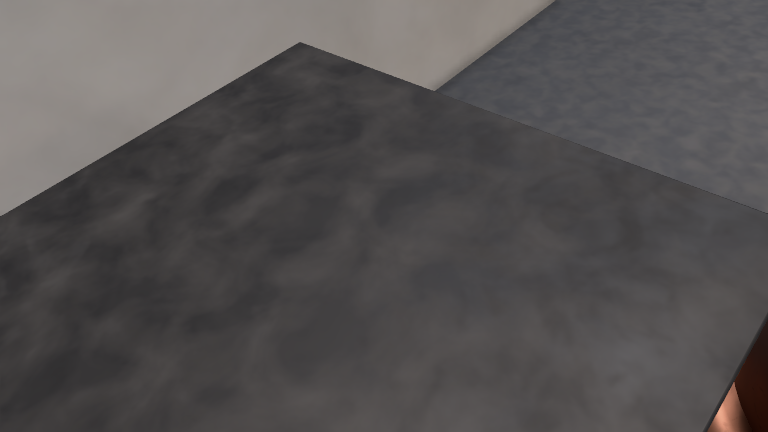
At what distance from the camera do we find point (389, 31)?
1367 mm

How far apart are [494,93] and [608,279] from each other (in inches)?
51.56

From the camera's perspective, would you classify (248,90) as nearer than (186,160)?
No

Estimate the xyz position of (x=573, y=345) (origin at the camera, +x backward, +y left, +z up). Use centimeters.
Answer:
(-29.0, -9.6, -6.6)

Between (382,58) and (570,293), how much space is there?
1161mm

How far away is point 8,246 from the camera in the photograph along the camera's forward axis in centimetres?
40.0

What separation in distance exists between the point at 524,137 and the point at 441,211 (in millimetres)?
95

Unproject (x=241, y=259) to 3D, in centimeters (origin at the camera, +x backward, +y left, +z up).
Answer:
(-36.3, 9.1, -2.8)

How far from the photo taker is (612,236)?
1.108 feet

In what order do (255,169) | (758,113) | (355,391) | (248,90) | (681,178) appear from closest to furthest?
(355,391), (255,169), (248,90), (681,178), (758,113)

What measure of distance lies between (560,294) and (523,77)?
1387 millimetres

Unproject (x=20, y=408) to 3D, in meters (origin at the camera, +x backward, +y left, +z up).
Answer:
(-0.304, 0.194, -0.103)

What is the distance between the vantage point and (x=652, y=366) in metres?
0.276

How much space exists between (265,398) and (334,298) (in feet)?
0.224

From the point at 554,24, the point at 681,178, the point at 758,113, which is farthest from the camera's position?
the point at 554,24

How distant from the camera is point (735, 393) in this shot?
0.686m

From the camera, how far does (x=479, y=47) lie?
168.4 cm

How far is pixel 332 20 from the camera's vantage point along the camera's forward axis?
122.0 centimetres

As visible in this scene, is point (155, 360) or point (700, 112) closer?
point (155, 360)

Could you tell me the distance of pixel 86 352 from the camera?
325 mm

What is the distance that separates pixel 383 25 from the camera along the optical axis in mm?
1343

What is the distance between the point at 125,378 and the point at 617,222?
11.67 inches

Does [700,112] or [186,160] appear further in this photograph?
[700,112]
